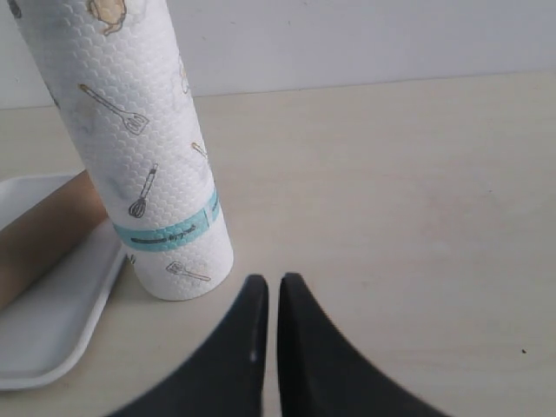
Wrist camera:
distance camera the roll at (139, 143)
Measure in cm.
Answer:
25.8 centimeters.
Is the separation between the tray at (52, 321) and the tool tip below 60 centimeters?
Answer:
Yes.
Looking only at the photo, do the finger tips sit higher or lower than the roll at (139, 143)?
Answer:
Lower.
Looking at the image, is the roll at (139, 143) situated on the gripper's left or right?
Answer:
Left.
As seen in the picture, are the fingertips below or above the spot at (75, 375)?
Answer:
Above.
